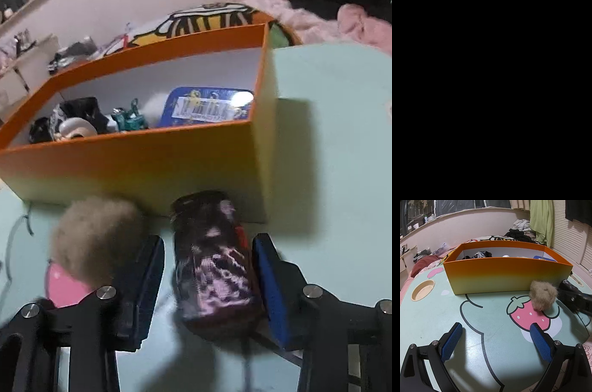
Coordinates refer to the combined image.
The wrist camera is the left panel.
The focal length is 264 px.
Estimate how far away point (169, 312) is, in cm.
11.8
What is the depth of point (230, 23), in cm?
30.4
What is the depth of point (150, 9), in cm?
119.6
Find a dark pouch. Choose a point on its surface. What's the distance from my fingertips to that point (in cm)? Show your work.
Where the fingertips would meet: at (208, 247), depth ≈ 12.9 cm
Dark pouch: at (213, 268), depth ≈ 9.0 cm
Forward = object depth - fingertip depth = 9.0 - 12.9 = -3.9 cm
Right of the fingertips ≈ 0.2 cm
Down from the fingertips ≈ -0.3 cm
Total distance = √(forward² + right² + down²) = √((-3.9)² + 0.2² + (-0.3)²) = 3.9 cm
